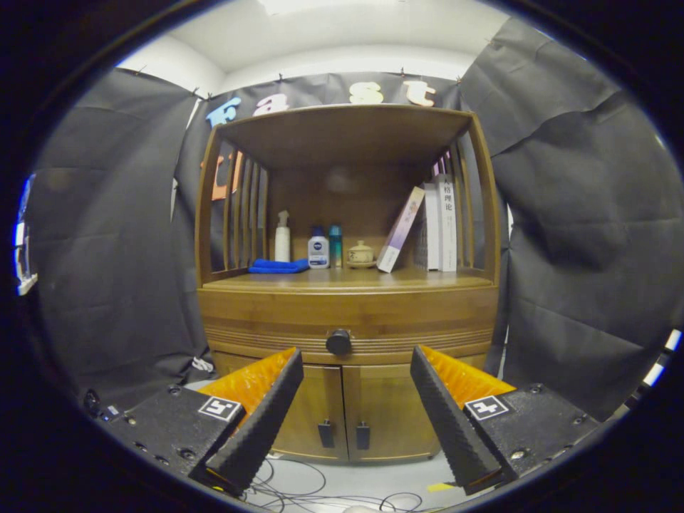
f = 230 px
Q: Depth to the round dark knob at <338, 341>, please. Use a full sentence.
A: The picture puts the round dark knob at <338, 341> at a depth of 315 mm.
Q: Is it the case that the spot at pixel <479, 358> is closer to the camera than the small lidded pot at <360, 253>? Write 1 for yes and 0 for no.
A: 1
Q: Which lies at the greater depth: the folded blue cloth at <278, 266> or the cabinet at <349, 306>? Use a full sentence.
A: Between the folded blue cloth at <278, 266> and the cabinet at <349, 306>, the one lying at greater depth is the folded blue cloth.
